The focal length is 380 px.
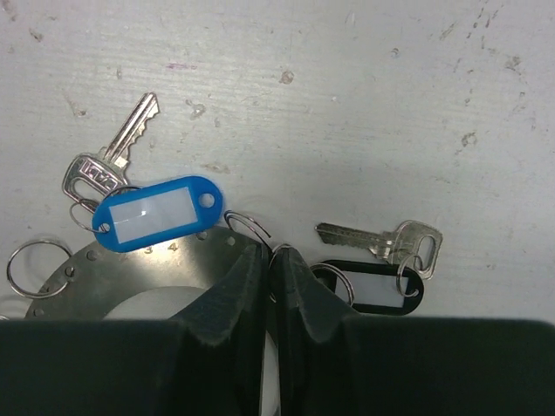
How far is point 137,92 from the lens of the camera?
0.480 ft

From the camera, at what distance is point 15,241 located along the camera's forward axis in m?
0.15

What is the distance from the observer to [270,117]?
0.489ft

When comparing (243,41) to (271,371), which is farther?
(271,371)

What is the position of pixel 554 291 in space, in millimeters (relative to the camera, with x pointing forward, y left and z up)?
(163, -121, -37)

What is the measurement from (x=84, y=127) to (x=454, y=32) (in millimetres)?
149

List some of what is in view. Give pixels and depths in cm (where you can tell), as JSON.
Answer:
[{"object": "blue key tag", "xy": [158, 211], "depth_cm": 14.6}, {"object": "keyring", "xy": [160, 262]}, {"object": "black key tag", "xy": [374, 289], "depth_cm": 16.0}, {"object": "silver key", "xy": [111, 160], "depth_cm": 15.0}]

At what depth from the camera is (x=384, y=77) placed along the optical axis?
5.82 inches

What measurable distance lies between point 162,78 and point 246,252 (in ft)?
0.24

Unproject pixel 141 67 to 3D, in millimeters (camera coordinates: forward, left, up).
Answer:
(145, 52, 54)

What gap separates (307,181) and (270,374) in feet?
0.28

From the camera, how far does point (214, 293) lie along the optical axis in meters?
0.10

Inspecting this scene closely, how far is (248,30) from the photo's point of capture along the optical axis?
0.473 feet

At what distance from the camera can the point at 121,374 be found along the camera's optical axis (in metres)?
0.03

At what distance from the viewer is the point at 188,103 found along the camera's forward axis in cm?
14.7

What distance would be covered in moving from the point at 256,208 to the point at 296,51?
63 millimetres
